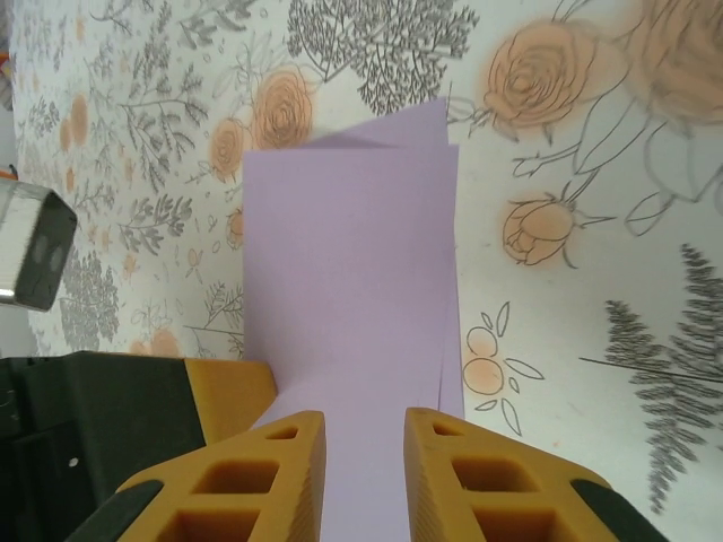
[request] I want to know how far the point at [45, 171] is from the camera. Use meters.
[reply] Somewhere near 0.428 meters.
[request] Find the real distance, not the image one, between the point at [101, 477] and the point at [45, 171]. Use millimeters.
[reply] It comes to 408 millimeters.
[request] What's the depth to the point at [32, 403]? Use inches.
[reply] About 5.2 inches from the camera.
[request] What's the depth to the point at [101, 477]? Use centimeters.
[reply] Roughly 13.0 centimeters from the viewpoint.
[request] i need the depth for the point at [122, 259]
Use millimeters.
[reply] 310 millimeters from the camera.
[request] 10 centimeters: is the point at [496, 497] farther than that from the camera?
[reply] No
